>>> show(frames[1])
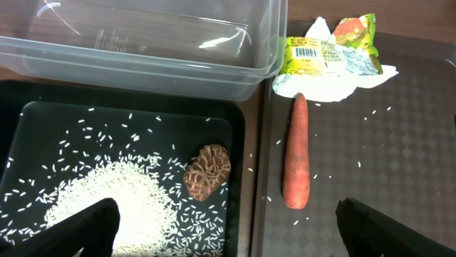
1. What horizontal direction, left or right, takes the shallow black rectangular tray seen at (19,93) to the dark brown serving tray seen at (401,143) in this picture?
right
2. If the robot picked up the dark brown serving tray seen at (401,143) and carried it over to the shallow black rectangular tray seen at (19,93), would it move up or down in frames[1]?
up
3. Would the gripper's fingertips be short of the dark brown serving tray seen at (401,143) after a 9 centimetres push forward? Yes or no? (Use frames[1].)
yes
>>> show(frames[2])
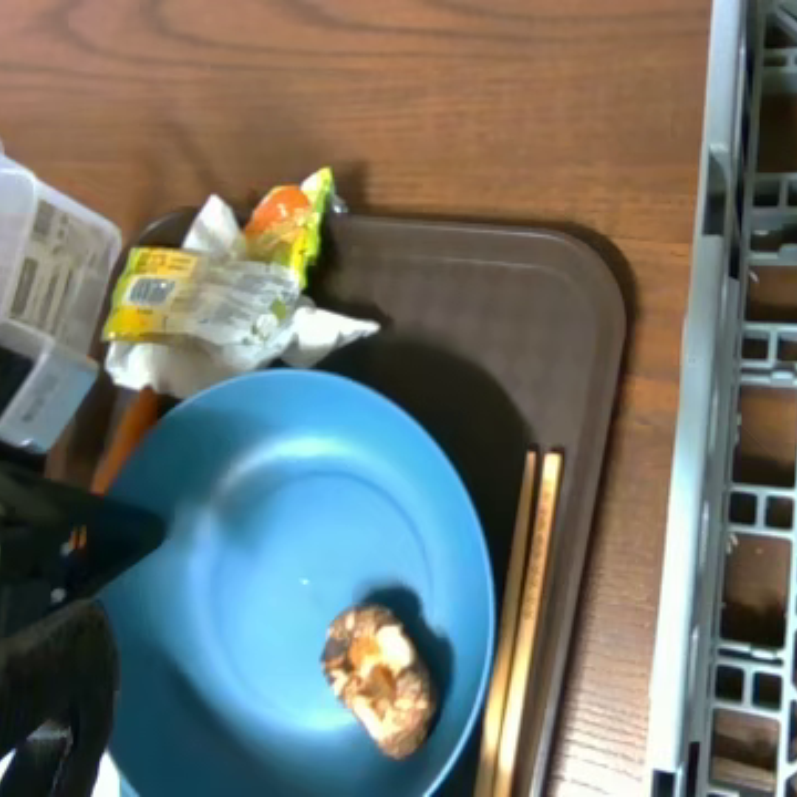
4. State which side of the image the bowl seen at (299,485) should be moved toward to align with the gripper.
right
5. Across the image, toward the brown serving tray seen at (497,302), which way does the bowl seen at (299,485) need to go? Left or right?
right
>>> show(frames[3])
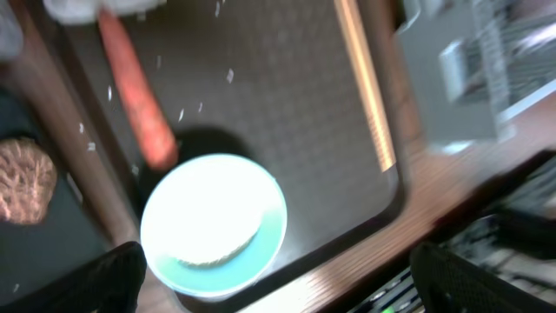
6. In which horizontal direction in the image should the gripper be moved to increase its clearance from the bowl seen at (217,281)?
right
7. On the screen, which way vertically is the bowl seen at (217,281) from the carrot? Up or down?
down
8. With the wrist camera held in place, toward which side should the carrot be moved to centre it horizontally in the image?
right
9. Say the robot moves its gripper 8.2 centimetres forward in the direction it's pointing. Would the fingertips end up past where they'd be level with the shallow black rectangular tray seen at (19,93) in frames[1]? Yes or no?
no
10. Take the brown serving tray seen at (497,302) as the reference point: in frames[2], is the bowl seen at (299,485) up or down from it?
down
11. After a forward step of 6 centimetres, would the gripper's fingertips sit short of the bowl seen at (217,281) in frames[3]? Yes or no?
yes
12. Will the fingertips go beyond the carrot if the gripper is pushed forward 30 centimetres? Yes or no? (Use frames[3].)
yes
